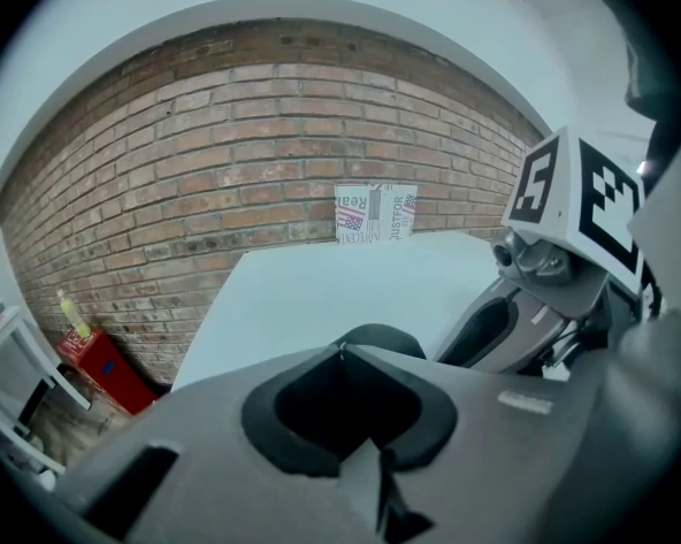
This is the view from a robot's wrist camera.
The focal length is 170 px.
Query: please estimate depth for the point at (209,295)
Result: 49.4 cm.
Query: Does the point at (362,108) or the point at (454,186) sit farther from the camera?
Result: The point at (454,186).
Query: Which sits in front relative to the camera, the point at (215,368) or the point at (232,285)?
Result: The point at (215,368).
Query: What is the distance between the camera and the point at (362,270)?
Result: 35.3 cm.
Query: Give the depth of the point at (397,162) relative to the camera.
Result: 48.1 cm.
